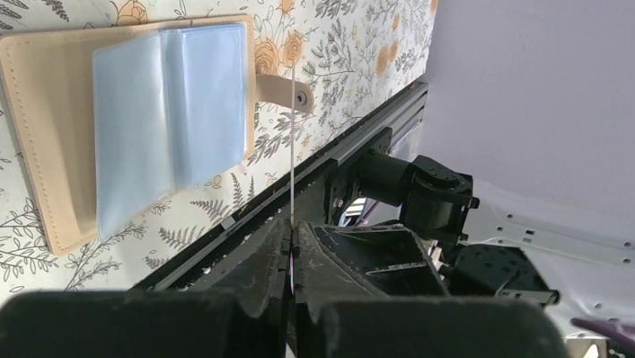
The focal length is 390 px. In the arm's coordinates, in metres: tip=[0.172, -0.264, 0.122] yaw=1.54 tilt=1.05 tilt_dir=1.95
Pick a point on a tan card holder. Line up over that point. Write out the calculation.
Tan card holder: at (48, 138)
Where the gripper would land: (135, 167)
Offset right in the image: about -0.029 m
Offset up in the image: about 0.022 m
Image right, in the arm's axes = (cos(yaw), sin(yaw)) = (cos(1.54), sin(1.54)) = (0.031, 1.000)
Image up, in the arm's axes = (-sin(yaw), cos(yaw)) = (-1.000, 0.031)
Move = offset right * image right + offset up * image up = -0.029 * (0.031, 1.000) + 0.022 * (-1.000, 0.031) = (-0.023, -0.028) m
New position = tip + move = (0.172, -0.264) + (-0.023, -0.028) = (0.149, -0.292) m
Length of the move = sqrt((-0.023)^2 + (-0.028)^2) = 0.036 m
Lined up before the move (within 0.02 m)? 0.036 >= 0.02, so no
